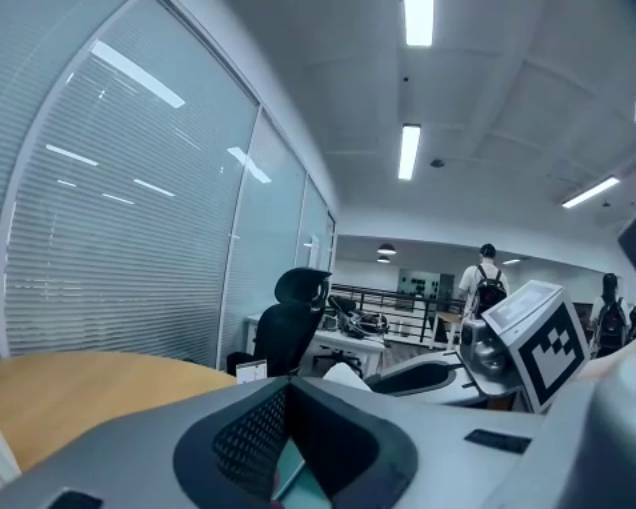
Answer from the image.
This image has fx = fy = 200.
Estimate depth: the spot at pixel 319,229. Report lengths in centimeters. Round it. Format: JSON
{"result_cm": 328}
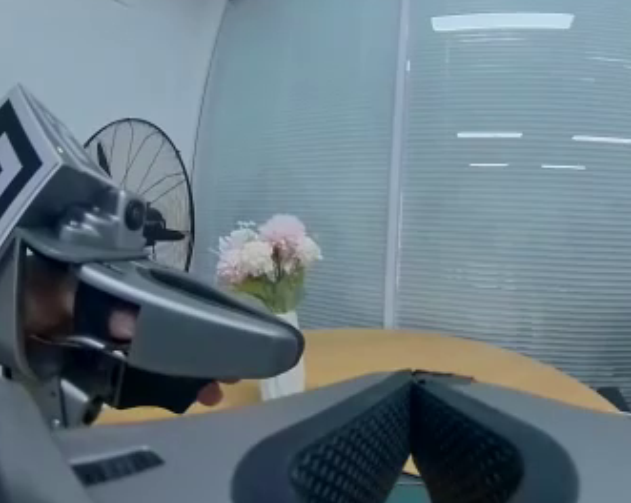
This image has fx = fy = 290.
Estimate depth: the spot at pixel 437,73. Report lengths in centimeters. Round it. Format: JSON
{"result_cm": 88}
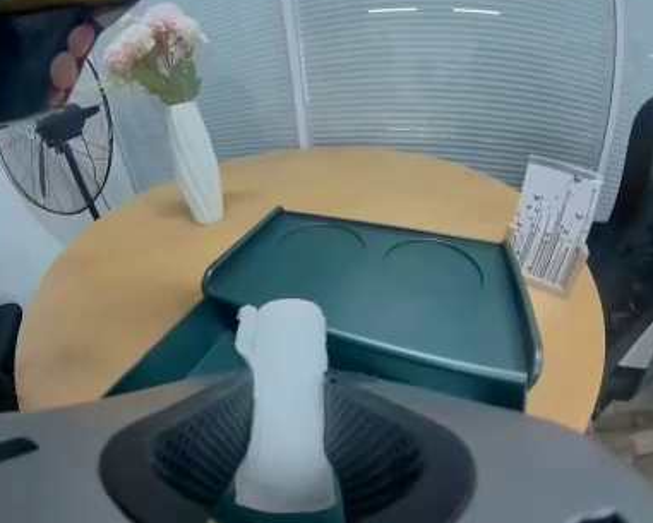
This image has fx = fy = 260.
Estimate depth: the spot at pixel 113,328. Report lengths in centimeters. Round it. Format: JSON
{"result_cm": 25}
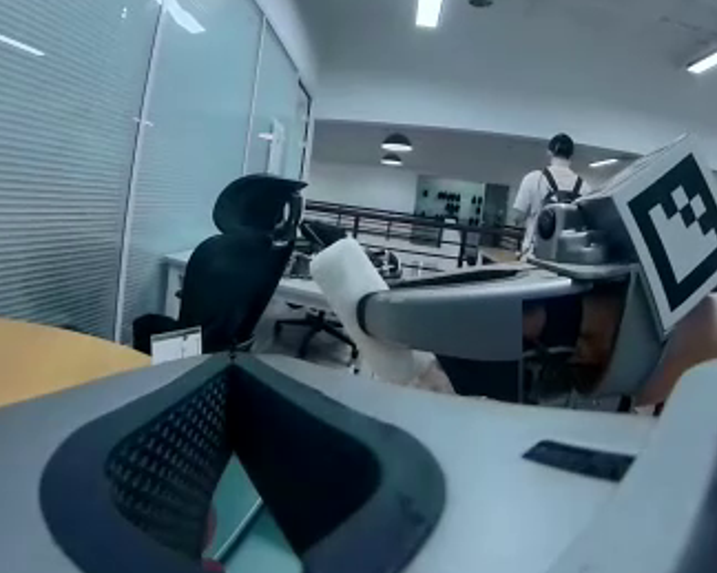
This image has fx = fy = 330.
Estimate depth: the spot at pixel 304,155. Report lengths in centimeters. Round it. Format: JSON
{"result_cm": 408}
